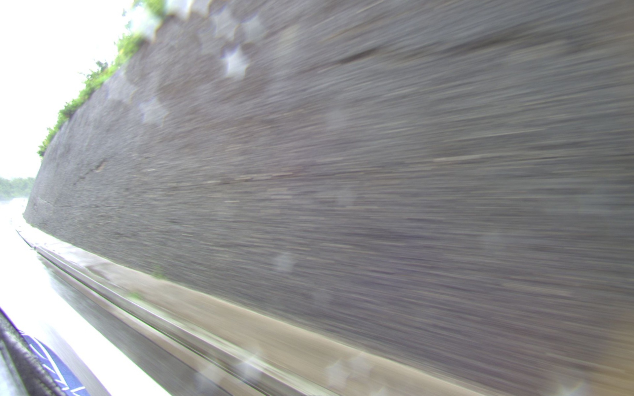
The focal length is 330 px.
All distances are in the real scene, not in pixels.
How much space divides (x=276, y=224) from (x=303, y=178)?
0.62 metres

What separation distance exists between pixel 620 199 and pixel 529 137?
669mm

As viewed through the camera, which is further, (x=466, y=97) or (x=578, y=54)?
(x=466, y=97)

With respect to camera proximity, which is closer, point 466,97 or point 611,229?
point 611,229

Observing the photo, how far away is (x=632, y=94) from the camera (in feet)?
7.03

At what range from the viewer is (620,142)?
6.95ft

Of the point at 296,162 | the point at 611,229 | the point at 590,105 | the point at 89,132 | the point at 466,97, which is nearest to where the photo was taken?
the point at 611,229

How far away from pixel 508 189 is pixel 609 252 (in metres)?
0.68

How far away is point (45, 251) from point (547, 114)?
1174 cm

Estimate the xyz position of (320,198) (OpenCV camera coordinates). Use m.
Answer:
(0.09, 0.01, 3.67)

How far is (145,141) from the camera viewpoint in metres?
7.96

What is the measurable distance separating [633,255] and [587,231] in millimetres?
240

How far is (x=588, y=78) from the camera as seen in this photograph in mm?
2306

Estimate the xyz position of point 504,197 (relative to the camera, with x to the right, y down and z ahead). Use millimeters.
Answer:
(1432, 3, 2450)

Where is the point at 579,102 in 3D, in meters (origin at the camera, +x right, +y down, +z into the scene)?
(1.85, -0.64, 2.28)

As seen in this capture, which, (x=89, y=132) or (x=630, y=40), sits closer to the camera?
(x=630, y=40)

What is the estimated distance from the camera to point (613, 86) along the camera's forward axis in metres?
2.17

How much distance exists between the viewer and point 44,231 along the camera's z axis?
1459 centimetres

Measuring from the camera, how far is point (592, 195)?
2146 millimetres

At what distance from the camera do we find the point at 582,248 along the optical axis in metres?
2.12

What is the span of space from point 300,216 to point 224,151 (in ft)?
7.01

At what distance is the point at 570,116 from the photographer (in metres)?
2.32

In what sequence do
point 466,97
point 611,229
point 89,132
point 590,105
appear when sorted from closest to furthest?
point 611,229 < point 590,105 < point 466,97 < point 89,132
